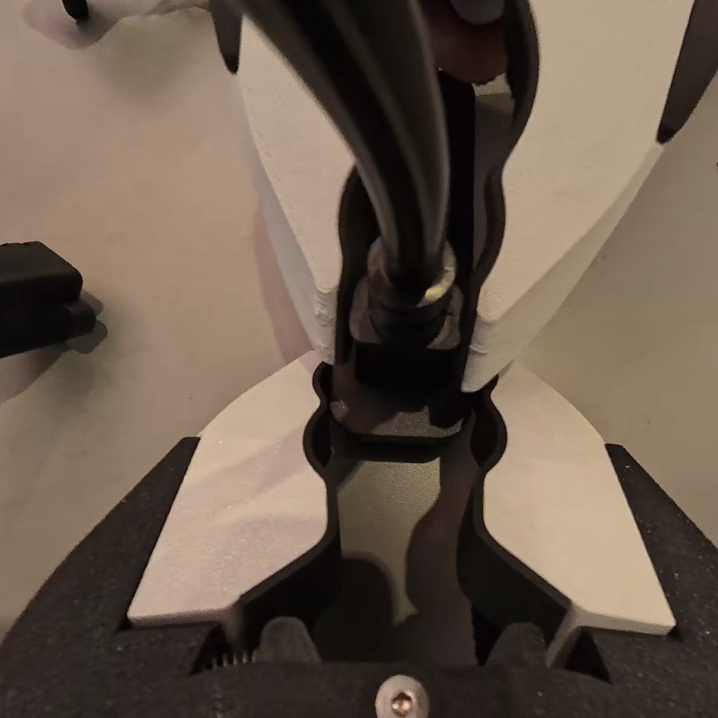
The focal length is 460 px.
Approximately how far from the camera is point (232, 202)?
0.17 m

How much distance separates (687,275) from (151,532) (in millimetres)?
171

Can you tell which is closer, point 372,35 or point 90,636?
point 372,35

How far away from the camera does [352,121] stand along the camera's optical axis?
47 millimetres

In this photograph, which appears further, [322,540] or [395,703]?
[322,540]

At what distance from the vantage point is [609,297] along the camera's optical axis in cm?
14.7

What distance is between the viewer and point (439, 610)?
12.5 cm

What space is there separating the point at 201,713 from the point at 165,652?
12 mm

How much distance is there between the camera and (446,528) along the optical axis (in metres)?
0.13

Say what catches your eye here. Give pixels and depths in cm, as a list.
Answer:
- black power strip (387,425): 11.2 cm

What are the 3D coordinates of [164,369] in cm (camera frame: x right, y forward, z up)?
(-6.1, 15.5, -0.4)

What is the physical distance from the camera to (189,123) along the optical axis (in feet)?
0.60

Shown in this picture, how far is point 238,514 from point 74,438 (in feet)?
0.33

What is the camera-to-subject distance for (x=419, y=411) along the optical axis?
0.363ft

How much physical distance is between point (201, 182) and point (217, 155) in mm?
12

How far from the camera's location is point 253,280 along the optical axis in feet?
0.53

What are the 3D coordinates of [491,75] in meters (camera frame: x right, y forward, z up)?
(0.038, 0.128, 0.078)
